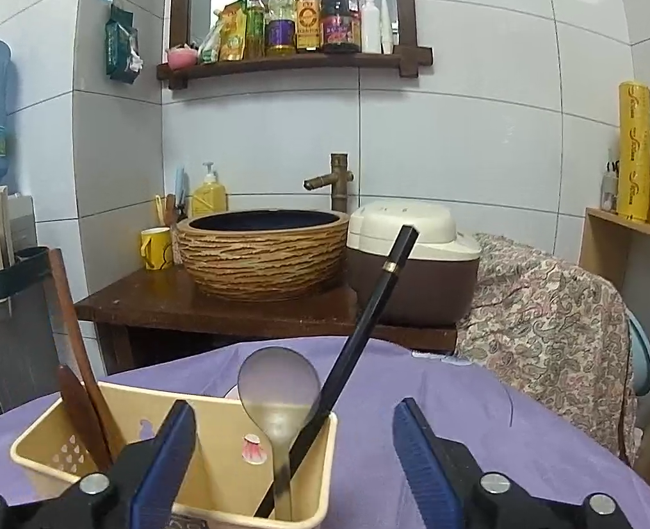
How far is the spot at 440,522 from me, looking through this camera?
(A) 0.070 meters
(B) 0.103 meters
A
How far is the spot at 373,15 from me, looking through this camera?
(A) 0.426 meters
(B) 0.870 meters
B
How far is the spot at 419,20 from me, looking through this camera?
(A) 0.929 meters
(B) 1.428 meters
A
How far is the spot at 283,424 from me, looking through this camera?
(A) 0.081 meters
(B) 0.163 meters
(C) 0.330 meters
B
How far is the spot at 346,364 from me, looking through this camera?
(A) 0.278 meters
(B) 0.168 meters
B
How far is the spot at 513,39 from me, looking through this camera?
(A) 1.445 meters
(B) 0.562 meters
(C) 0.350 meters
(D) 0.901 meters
D
